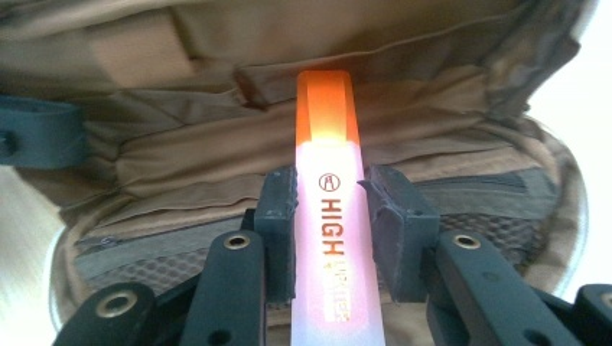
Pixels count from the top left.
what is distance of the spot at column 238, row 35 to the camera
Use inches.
Roughly 4 in

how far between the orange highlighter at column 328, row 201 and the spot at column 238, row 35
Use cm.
Roughly 6 cm

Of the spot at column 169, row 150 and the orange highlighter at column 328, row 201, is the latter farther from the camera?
No

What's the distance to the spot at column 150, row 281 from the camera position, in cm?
Roughly 12 cm

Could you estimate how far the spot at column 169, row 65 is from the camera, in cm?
Roughly 9 cm

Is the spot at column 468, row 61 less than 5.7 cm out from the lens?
No

